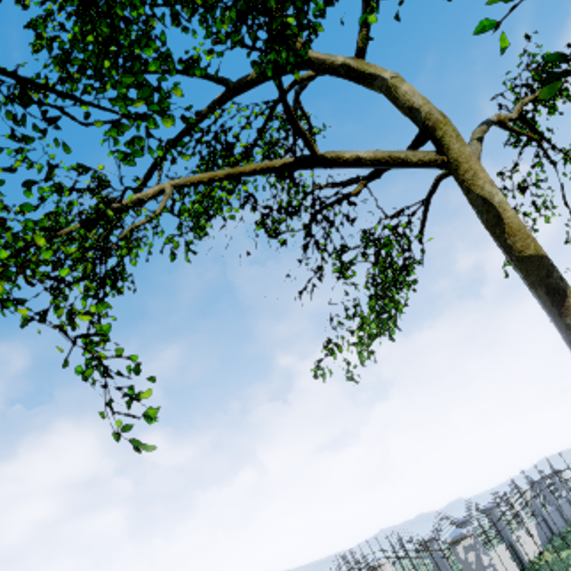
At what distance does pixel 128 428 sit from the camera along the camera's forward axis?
7362 mm

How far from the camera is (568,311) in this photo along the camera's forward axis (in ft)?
53.5

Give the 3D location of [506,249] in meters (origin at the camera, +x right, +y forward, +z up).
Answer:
(6.03, 17.42, 0.74)

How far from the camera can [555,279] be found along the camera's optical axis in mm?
16682

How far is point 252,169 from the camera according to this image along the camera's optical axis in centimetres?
2004

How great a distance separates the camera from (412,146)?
2034cm

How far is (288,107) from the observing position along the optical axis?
62.1ft

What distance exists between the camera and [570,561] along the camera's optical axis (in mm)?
17085

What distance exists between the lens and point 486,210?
1776cm

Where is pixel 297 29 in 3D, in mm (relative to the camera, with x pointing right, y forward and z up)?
(59, 10801, 4159)

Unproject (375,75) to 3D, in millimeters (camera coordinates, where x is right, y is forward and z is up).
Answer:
(2628, 20505, 6398)

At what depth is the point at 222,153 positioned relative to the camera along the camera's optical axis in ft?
77.9
